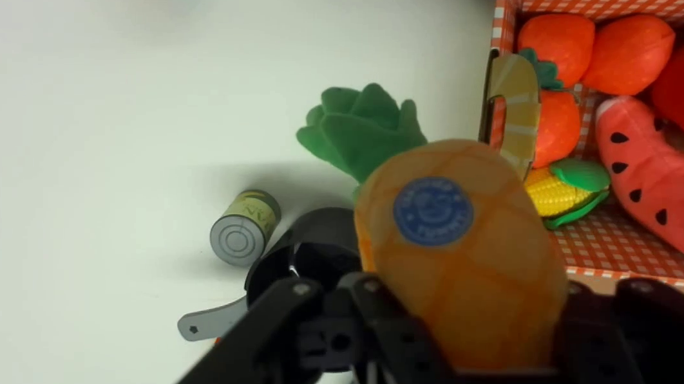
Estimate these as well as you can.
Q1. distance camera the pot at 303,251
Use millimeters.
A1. 344 mm

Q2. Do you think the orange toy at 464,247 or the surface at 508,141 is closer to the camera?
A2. The orange toy at 464,247

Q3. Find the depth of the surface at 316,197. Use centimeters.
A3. 41.0 cm

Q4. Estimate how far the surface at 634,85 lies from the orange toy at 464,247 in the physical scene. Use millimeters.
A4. 272 mm

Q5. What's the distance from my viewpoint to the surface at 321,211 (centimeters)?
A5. 40.6 cm

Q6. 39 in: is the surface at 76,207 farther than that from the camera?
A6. No

